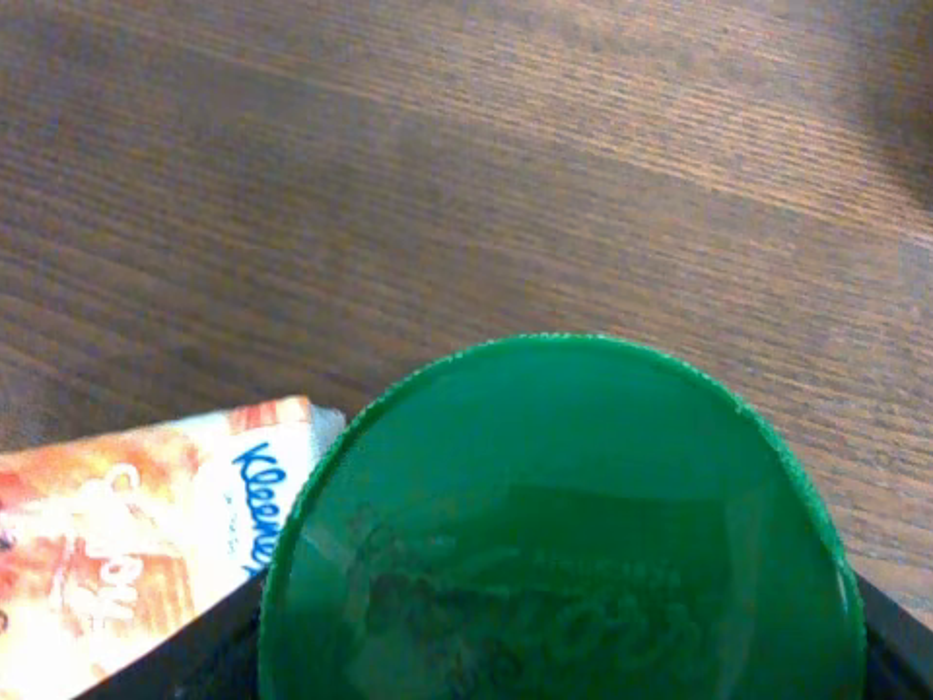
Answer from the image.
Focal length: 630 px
> Does the orange pack lie on the left-hand or right-hand side of the gripper? Answer in a sentence.
Horizontally, the orange pack is offset from the gripper to the left.
> depth of the orange pack
Answer in a sentence.
The distance between the lens and the orange pack is 0.126 meters.
